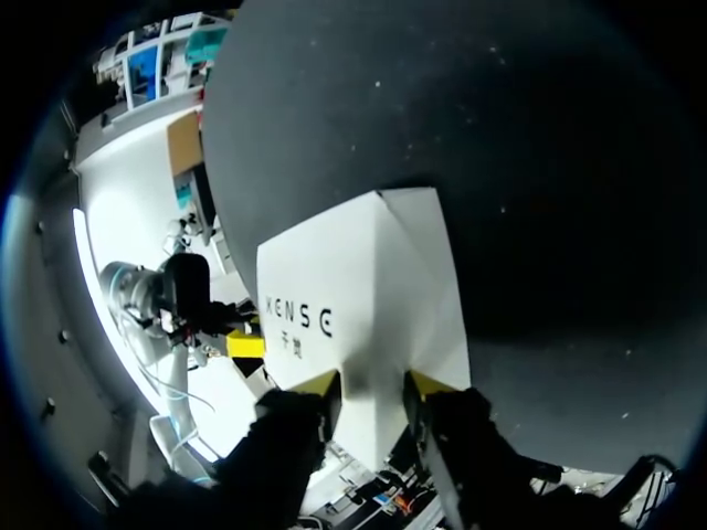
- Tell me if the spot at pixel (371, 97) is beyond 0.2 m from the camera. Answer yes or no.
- no
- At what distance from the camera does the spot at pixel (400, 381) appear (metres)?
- Maybe 0.104 m.
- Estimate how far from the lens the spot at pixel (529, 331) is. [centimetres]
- The depth is 10.2 cm.
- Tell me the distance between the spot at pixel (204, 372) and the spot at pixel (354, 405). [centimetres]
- About 338.4 cm, straight-line.
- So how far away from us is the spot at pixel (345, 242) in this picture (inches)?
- It's 4.3 in away.
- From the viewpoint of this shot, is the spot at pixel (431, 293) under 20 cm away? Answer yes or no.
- yes
